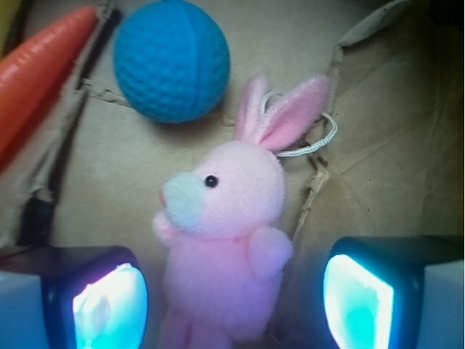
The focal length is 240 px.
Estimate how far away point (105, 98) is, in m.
0.101
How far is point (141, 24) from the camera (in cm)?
7.0
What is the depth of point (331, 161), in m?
0.097
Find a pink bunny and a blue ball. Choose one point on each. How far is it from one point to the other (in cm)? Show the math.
Pink bunny: pixel (229, 252), depth ≈ 7.0 cm
Blue ball: pixel (171, 51), depth ≈ 7.0 cm
Offset in the image plane ≈ 6.2 cm
Depth offset = 7.0 - 7.0 = 0.0 cm
Distance = √(offset in the image plane² + depth offset²) = √(6.2² + 0.0²) = 6.2 cm
